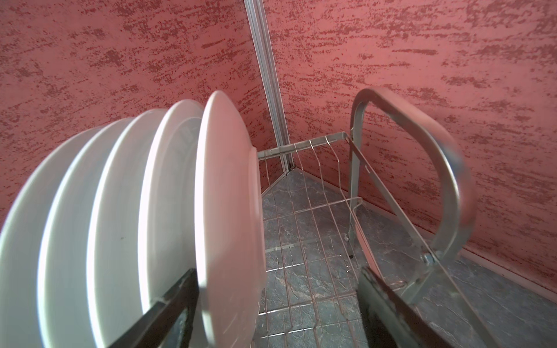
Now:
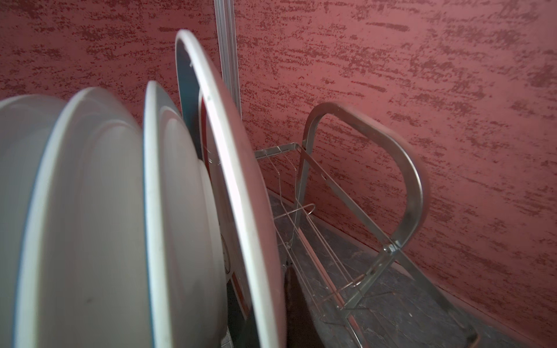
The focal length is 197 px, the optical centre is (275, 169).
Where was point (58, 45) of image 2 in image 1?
[135, 81]
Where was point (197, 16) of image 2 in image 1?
[232, 25]
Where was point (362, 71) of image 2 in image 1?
[404, 36]
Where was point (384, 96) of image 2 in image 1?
[435, 59]
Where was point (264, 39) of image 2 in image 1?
[295, 28]
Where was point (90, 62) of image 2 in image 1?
[157, 88]
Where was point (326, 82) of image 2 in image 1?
[364, 57]
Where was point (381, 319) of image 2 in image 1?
[449, 314]
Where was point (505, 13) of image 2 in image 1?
out of view
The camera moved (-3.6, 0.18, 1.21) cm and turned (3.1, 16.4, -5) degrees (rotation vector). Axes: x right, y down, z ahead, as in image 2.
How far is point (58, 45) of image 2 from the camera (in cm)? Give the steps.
Match in image 1: (135, 81)
Lens distortion: small, but non-square pixels can throw off triangulation
Depth by eye ~ 28.5 cm
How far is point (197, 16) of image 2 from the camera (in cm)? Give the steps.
Match in image 1: (232, 25)
Lens distortion: small, but non-square pixels can throw off triangulation
Depth by eye ~ 43.1 cm
